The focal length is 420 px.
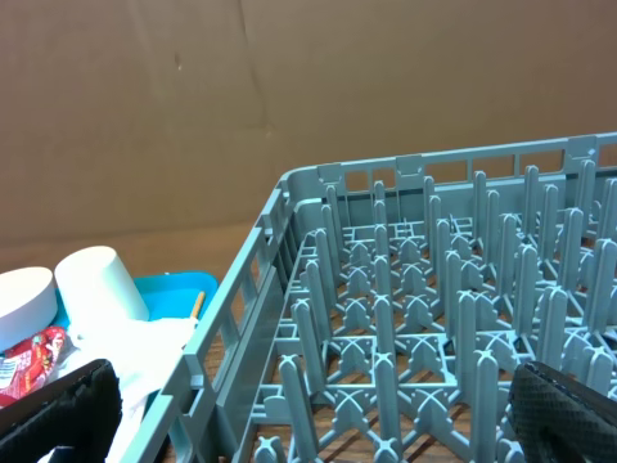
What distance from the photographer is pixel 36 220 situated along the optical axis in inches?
27.26

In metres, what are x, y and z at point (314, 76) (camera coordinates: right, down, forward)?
(0.008, -0.204, 0.547)

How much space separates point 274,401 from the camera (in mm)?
275

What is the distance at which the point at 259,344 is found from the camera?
0.32m

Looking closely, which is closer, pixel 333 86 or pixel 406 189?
pixel 406 189

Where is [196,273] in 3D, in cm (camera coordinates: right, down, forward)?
(-13.2, 4.9, 49.2)

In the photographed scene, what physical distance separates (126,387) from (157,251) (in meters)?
0.30

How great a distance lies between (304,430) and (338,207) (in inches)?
11.77

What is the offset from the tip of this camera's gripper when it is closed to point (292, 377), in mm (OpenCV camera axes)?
(-10, 45, 134)

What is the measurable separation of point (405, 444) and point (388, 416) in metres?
0.04

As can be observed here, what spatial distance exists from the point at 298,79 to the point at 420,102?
164mm

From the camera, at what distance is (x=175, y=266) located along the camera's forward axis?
55.9 centimetres

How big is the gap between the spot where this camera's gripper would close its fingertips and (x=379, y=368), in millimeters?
135

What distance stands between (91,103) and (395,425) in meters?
0.58

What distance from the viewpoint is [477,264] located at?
1.459ft

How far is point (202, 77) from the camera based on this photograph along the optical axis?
562mm

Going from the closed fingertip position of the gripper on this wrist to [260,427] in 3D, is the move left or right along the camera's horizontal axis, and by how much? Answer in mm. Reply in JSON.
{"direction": "left", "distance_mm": 34}

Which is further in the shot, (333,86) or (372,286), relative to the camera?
(333,86)

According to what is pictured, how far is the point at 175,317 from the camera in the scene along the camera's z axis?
444 millimetres

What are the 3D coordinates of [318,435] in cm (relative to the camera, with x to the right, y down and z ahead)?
(0.7, 13.9, 28.4)

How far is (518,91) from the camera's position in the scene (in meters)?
0.53

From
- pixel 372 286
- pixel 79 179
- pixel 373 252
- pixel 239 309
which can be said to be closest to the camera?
pixel 239 309

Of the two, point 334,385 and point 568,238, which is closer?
point 334,385

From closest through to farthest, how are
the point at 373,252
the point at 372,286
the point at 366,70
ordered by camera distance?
the point at 372,286, the point at 373,252, the point at 366,70

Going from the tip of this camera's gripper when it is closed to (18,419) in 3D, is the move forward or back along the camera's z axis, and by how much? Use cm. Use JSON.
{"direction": "back", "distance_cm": 2.9}

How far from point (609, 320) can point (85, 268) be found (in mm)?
462

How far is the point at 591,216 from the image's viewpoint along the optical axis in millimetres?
445
